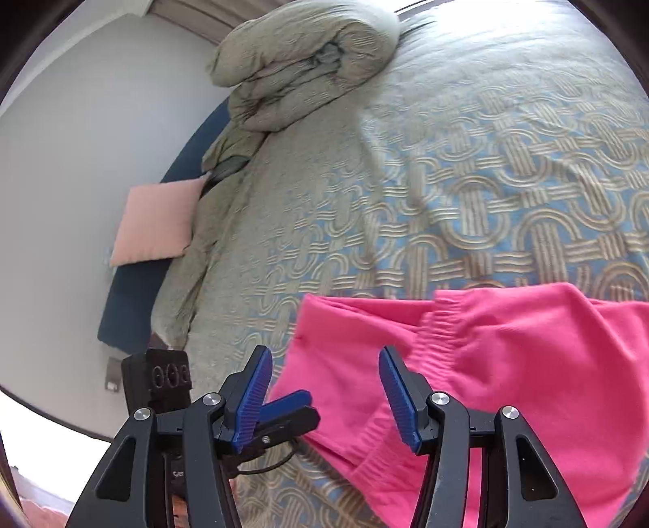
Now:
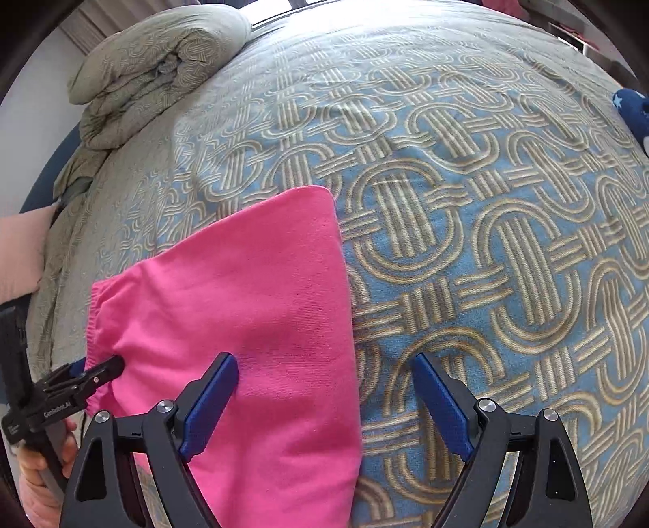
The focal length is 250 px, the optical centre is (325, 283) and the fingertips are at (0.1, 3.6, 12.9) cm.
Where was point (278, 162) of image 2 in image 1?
[526, 223]
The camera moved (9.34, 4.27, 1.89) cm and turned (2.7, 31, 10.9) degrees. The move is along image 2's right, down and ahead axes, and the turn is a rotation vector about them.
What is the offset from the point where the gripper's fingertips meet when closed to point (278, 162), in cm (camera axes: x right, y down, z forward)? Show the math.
Same point in image 1: (526, 223)
Lens distortion: too large to triangulate
Depth ~ 19.4 cm
Right of the camera ~ -4.0 cm
Down from the camera ~ -10.4 cm
From the fingertips = (right, down, depth) - fingertips = (-4.0, -10.4, 19.4) - (0.1, 3.6, 12.9) = (-4.1, -14.0, 6.5) cm
Between the fingers? no
